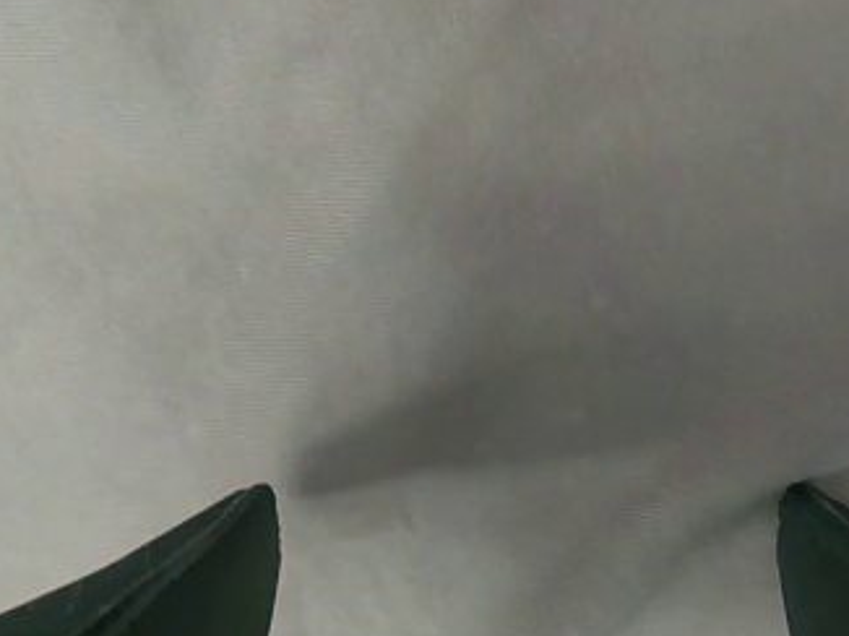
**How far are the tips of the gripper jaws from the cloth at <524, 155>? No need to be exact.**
5 cm

